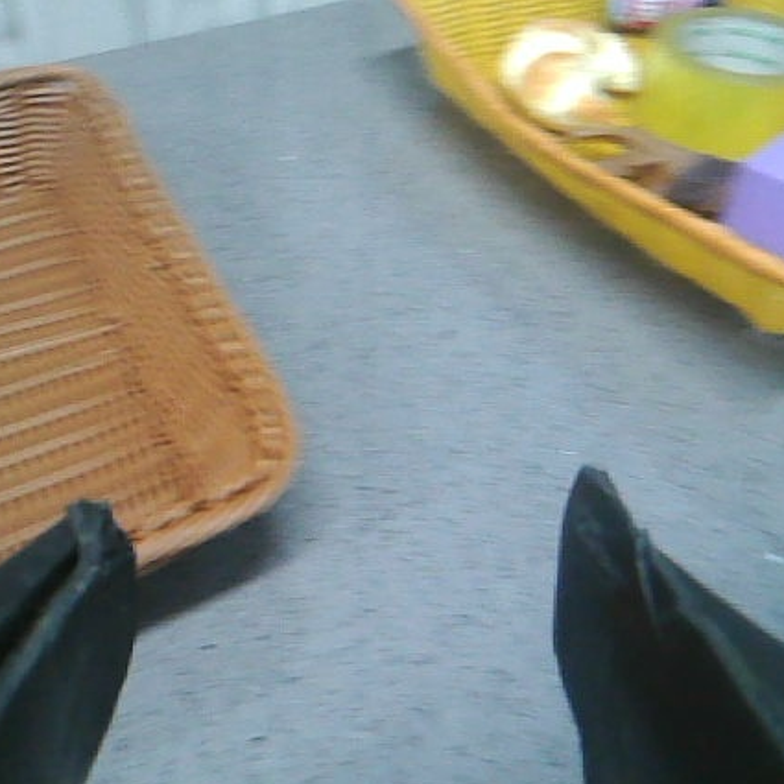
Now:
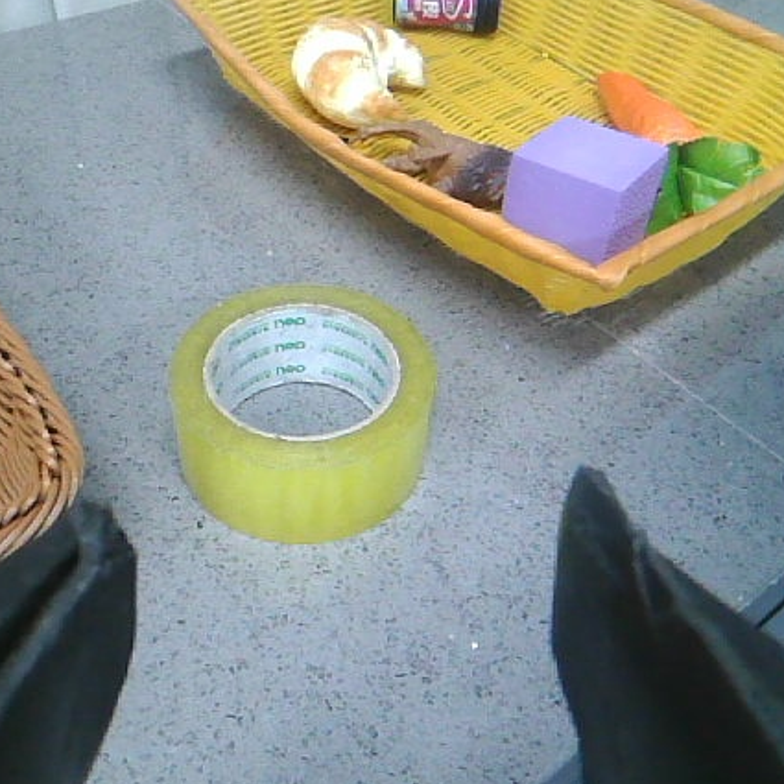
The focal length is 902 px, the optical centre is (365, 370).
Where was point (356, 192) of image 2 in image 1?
[557, 196]
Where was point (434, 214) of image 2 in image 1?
[647, 222]
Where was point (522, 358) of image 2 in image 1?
[727, 378]
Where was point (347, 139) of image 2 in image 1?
[556, 141]
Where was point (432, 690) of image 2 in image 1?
hidden
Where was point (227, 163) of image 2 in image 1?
[428, 161]
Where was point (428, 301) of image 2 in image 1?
[628, 312]
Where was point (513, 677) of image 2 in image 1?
hidden
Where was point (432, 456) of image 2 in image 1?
[626, 472]
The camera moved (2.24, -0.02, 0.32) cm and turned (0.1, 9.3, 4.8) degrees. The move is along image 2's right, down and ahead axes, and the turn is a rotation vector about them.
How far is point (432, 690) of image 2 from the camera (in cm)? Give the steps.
Same point in image 1: hidden, so can't triangulate
Depth ≈ 33.0 cm
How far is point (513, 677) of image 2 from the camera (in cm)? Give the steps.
Same point in image 1: hidden, so can't triangulate
Depth ≈ 33.5 cm
